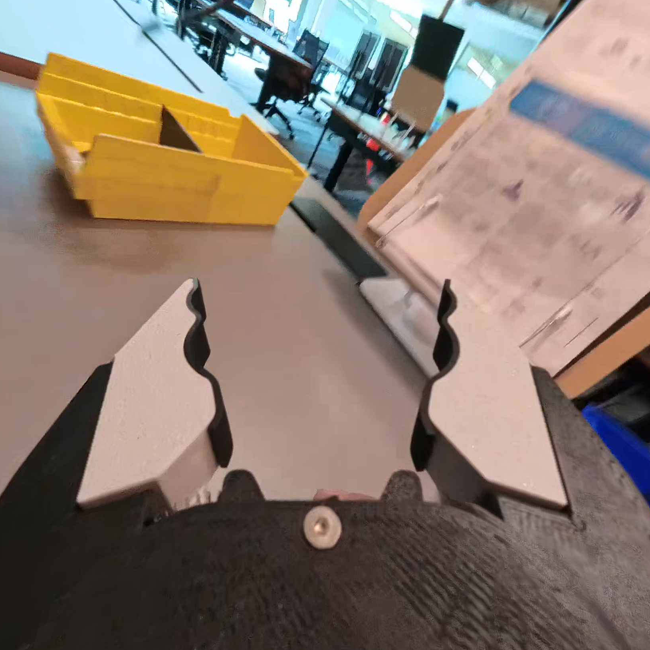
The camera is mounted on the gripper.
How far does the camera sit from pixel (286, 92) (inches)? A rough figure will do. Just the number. 130
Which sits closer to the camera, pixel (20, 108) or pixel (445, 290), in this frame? pixel (445, 290)
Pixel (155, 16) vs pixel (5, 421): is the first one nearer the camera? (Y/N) N
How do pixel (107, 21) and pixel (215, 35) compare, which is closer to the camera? pixel (107, 21)
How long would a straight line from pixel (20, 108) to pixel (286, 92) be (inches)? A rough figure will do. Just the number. 142
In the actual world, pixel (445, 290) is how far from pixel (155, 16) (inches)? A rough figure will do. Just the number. 75
